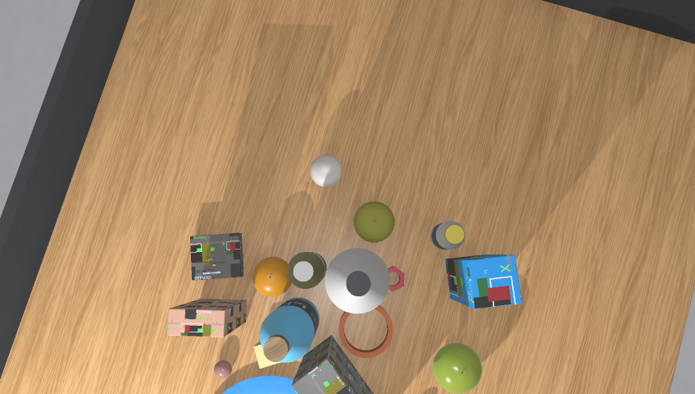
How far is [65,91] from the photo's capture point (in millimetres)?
888

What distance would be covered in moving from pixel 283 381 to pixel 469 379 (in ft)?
1.025

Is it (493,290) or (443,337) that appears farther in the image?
(443,337)

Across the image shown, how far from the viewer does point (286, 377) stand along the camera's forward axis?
3.112 ft

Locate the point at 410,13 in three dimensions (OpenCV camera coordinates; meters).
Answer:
(0.117, -0.342, 1.016)

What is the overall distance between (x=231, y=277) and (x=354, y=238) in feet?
0.737

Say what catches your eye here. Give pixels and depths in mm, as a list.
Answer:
- ball (326, 171): 928 mm

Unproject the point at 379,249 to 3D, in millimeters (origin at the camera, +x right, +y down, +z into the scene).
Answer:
(56, 94, 971)

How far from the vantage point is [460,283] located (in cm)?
85.9

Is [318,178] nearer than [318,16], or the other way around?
[318,178]

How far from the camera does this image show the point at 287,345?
0.659 meters

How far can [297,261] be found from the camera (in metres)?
0.836

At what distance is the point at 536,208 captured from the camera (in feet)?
3.211

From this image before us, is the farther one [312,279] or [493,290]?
[312,279]

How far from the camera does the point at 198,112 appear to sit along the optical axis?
39.23 inches

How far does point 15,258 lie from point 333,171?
540mm

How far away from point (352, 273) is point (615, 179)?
0.593 meters

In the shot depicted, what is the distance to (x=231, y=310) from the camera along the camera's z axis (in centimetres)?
83.4
